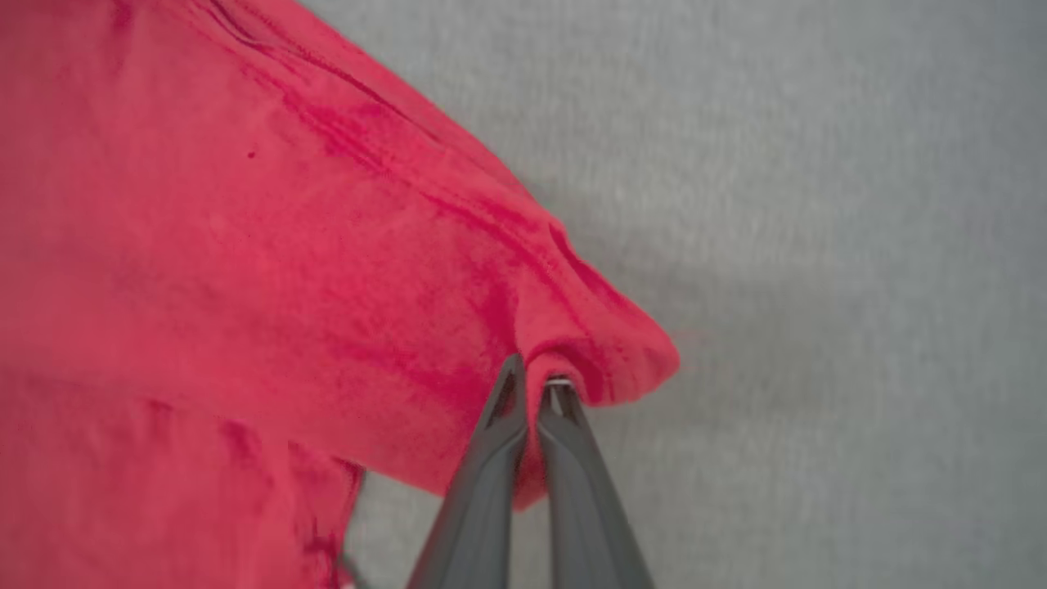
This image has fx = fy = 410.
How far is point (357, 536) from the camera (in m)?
0.149
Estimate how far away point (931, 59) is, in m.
0.189
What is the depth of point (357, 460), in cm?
14.7
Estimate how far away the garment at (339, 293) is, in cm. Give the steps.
True size: about 18.7 cm
Opposite edges: (339, 37), (339, 533)
Size in the image = 533 - 37 = 496 px
Distance = focal length * true size / size in the image = 410 * 18.7 / 496 = 15.5 cm
